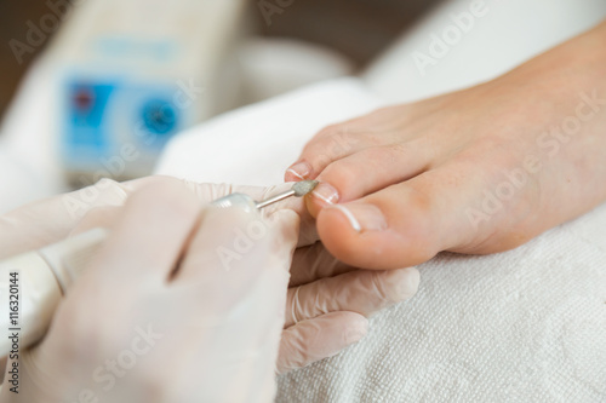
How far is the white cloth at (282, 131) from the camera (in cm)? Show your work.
Opposite edges: (157, 173), (378, 98)
Actual span ≈ 11.1 cm
Span in pixels = √((378 - 157)² + (173 - 98)²) = 233 px
Focal length ≈ 1200 px
Distance = focal length × actual span / span in pixels = 1200 × 11.1 / 233 = 57.2 cm
